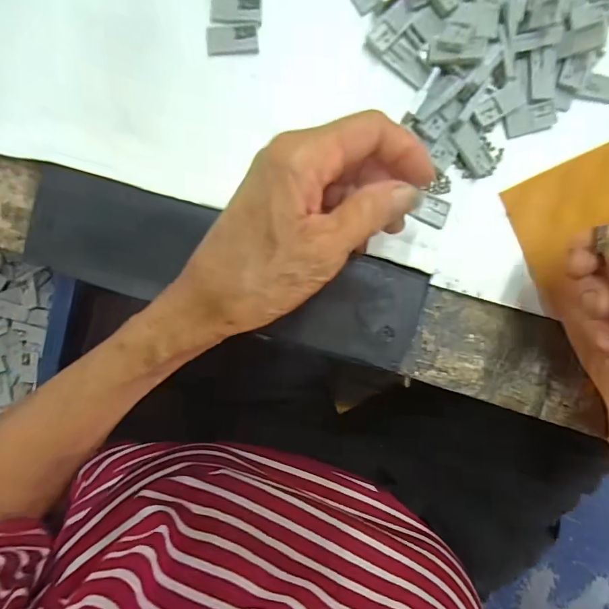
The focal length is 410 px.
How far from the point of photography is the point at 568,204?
23.8 cm

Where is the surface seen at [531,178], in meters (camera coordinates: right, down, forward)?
(0.130, -0.072, 0.234)

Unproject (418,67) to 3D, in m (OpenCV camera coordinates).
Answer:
(0.063, -0.131, 0.227)

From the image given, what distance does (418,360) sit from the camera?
0.797ft

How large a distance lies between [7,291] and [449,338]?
35.5 centimetres

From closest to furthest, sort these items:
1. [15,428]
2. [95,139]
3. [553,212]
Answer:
1. [15,428]
2. [95,139]
3. [553,212]

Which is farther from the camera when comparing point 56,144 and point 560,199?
point 560,199

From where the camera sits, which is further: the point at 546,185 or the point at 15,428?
the point at 546,185

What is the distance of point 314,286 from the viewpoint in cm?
16.2

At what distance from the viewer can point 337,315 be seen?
0.749 feet

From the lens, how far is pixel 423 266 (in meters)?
0.23

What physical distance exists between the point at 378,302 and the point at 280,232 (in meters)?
0.10

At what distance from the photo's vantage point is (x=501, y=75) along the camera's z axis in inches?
8.83

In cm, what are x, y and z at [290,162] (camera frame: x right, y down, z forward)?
(-0.5, -5.2, 14.8)

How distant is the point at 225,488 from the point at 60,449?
0.09m

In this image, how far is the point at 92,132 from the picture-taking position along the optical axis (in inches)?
8.47

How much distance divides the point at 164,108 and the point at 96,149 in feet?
0.14

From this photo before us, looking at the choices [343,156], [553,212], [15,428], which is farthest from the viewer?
[553,212]

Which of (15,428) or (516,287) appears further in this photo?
(516,287)

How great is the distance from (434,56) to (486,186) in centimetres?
7.5

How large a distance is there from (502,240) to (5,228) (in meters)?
0.28

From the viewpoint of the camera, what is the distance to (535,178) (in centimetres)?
23.4

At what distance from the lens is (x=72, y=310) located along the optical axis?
0.33m
